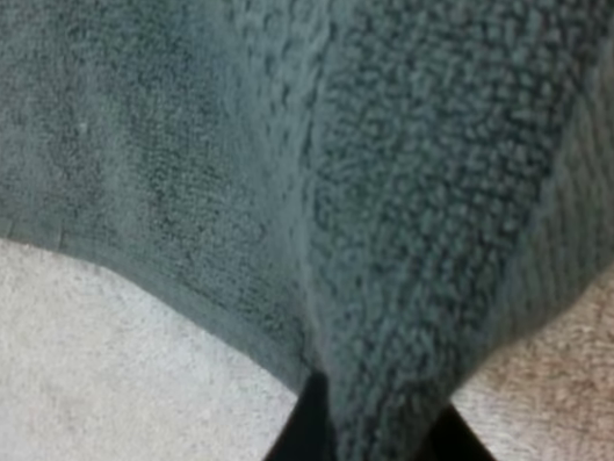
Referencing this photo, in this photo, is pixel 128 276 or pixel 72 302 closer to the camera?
pixel 128 276

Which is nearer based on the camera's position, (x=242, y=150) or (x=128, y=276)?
(x=242, y=150)

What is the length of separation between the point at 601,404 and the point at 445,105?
0.266 ft

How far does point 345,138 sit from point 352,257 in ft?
0.05

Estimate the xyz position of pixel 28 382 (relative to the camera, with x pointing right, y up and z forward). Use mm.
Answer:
(-91, -50, 236)

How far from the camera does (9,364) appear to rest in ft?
0.78

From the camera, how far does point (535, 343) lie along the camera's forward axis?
0.419 feet

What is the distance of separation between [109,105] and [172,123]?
0.02 metres

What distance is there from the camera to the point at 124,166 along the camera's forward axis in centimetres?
15.7

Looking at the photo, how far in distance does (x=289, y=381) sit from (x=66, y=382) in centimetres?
10.8

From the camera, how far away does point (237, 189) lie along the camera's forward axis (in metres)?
0.14

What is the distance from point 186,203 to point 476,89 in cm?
7.8

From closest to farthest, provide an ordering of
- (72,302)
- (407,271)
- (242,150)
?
(407,271) < (242,150) < (72,302)

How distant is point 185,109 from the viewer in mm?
148

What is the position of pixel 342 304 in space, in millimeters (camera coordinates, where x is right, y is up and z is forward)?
(5, -10, 90)

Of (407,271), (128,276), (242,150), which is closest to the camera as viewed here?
(407,271)

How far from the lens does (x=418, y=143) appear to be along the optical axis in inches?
3.55

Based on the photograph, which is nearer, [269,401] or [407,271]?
[407,271]

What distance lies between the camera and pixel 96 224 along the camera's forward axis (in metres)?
0.17

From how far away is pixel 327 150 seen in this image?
95 mm

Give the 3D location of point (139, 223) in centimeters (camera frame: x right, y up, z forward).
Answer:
(-3.7, 0.2, 15.8)

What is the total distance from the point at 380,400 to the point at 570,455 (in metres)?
0.08

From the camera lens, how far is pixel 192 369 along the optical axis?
0.637 feet
